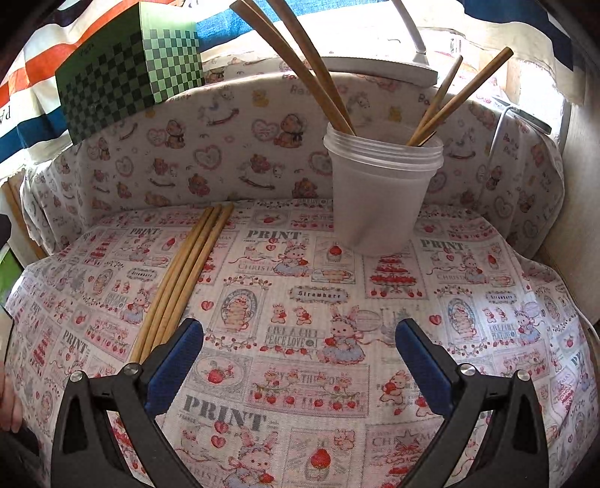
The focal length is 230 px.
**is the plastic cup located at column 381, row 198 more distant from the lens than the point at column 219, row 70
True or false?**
False.

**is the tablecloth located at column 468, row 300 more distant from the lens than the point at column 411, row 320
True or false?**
True.

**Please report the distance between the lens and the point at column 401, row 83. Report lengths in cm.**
16

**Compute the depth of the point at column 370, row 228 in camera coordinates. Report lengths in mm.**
181

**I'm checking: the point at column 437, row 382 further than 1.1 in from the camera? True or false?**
True.

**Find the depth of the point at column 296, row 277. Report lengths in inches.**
7

